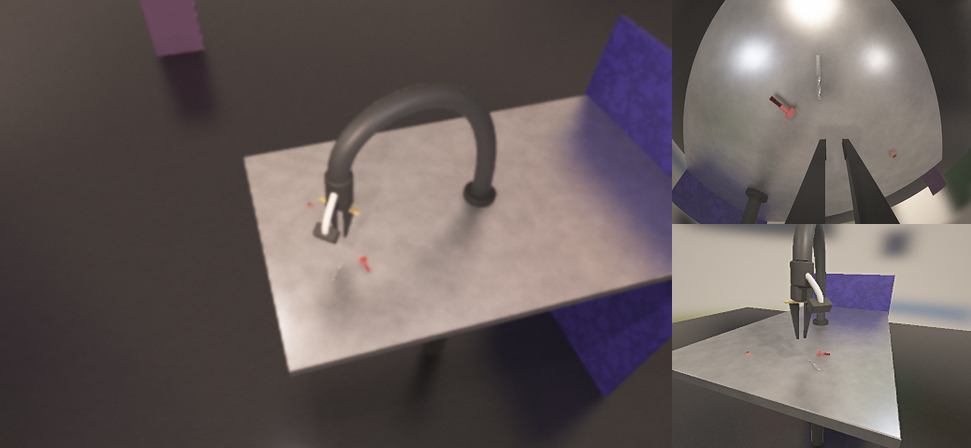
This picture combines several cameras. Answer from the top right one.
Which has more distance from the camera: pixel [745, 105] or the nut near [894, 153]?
the nut near [894, 153]

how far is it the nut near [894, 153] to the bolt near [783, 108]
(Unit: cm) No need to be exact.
24 cm

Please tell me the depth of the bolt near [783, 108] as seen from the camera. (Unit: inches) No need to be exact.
7 in

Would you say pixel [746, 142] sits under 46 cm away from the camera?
yes

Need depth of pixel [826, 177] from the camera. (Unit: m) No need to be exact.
0.27 m

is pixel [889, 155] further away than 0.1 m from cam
yes

